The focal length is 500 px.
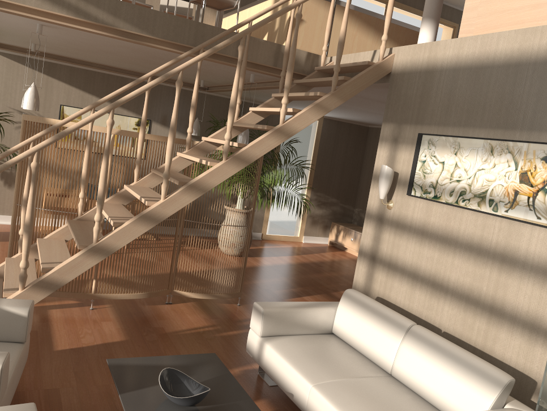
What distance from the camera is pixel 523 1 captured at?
3.40m

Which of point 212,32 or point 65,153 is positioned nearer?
point 65,153

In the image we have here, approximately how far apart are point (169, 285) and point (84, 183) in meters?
1.38

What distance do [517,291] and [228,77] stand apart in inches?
178

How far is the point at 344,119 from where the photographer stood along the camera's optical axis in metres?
9.22

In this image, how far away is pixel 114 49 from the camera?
18.3 ft

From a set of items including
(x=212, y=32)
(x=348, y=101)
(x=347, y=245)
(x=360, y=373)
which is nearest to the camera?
(x=360, y=373)

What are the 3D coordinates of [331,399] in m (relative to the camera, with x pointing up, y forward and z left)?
(-1.08, 2.80, -0.32)

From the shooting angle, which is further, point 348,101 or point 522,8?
point 348,101

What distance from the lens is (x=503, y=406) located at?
2663mm

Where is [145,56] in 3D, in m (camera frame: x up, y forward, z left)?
(1.70, 5.74, 1.46)

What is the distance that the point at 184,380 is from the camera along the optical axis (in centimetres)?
279

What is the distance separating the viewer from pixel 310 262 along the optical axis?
7.97 meters

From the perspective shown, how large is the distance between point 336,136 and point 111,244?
21.8ft

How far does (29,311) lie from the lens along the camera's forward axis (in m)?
2.90

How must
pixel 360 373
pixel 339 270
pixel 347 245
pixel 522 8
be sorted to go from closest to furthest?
pixel 360 373, pixel 522 8, pixel 339 270, pixel 347 245

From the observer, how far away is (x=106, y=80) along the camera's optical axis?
7.49 meters

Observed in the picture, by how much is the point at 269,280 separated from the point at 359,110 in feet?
8.92

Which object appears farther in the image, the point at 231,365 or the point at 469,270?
the point at 231,365

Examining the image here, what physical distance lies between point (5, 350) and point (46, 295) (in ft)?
1.97

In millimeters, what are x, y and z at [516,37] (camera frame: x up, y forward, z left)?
(1077, 3196, -1557)

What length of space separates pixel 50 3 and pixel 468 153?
3.37 meters

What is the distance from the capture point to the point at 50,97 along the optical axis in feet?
23.6
